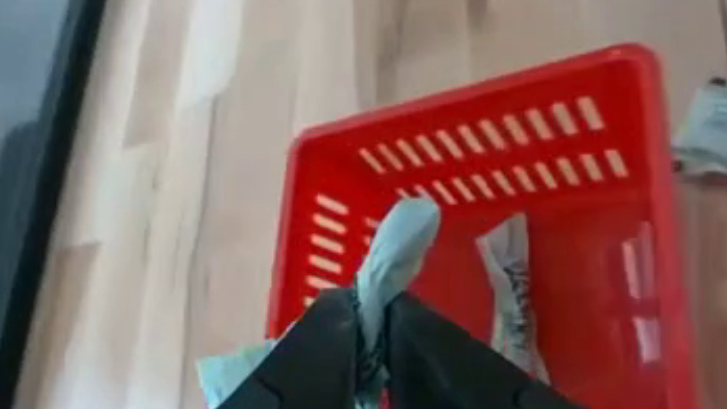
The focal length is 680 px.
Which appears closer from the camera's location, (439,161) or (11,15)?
(439,161)

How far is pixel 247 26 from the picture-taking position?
0.359 meters

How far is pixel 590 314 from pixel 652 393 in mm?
27

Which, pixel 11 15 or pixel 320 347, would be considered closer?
pixel 320 347

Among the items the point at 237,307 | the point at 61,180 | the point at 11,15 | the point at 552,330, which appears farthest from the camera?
the point at 11,15

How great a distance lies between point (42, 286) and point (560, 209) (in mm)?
298

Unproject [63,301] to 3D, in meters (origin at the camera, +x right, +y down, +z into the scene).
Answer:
(-0.167, 0.054, 0.364)

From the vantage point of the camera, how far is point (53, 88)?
1.404 ft

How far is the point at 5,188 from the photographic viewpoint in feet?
7.327

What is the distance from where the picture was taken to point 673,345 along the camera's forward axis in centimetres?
14.2

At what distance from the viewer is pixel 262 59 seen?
1.120 feet

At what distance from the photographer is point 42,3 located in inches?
102.87

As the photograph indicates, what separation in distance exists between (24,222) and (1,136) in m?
2.330

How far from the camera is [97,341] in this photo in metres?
0.335

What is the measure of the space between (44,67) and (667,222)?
261.7cm

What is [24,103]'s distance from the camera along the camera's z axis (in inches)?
93.73

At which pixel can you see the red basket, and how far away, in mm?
(627, 368), 194 mm

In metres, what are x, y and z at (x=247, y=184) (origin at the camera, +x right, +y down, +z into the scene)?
(-0.055, -0.009, 0.315)
